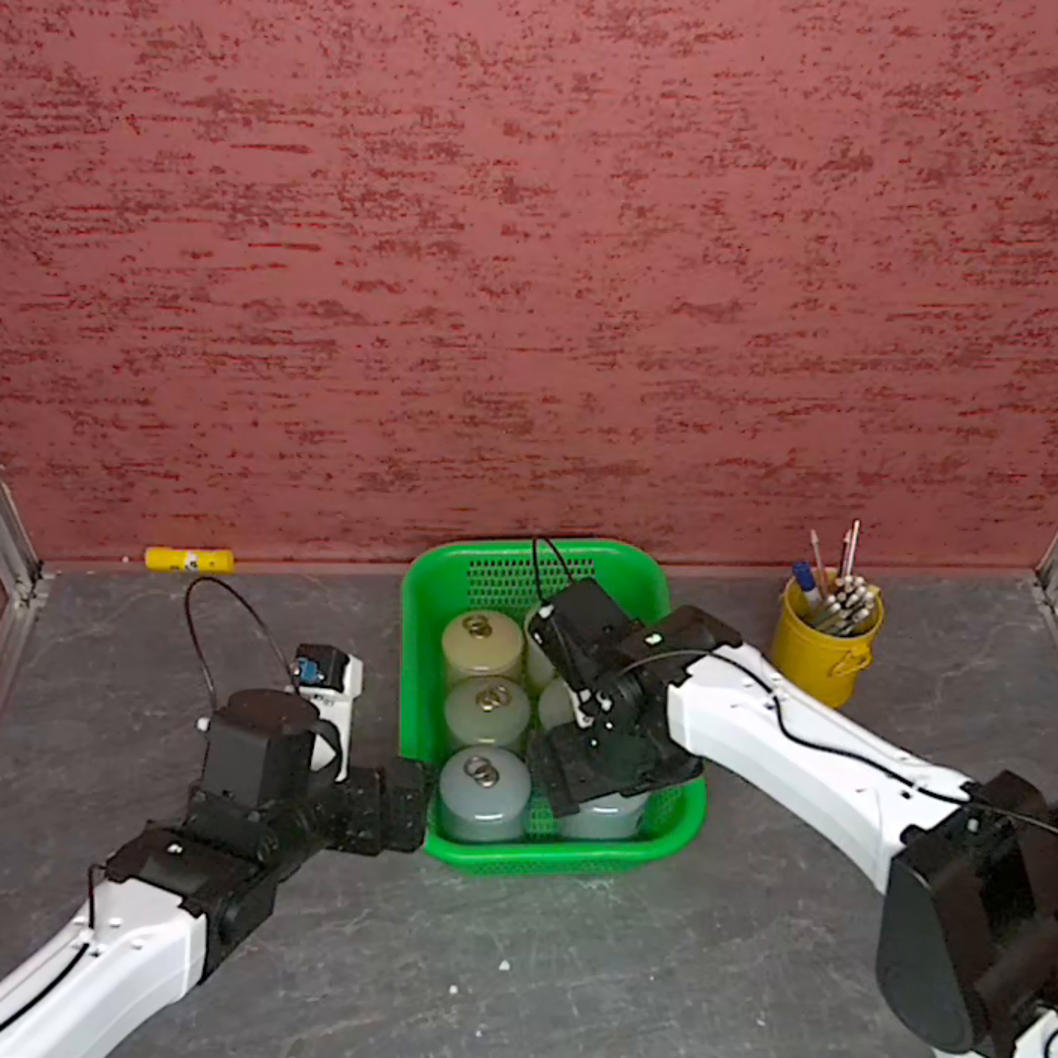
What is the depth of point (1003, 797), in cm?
55.8
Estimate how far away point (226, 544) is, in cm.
125.5
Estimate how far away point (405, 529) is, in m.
1.231
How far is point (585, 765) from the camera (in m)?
0.852
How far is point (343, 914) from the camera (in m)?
0.965
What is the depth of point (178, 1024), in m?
0.902
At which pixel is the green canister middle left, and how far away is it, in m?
(484, 711), 0.997 m
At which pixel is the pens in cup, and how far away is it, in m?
(842, 603), 0.976 m
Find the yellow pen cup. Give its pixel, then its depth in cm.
(831, 663), 105.1 cm
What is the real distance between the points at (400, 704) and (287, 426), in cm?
33.4
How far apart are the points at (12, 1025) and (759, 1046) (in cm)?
61.1
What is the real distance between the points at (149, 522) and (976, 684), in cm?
91.4
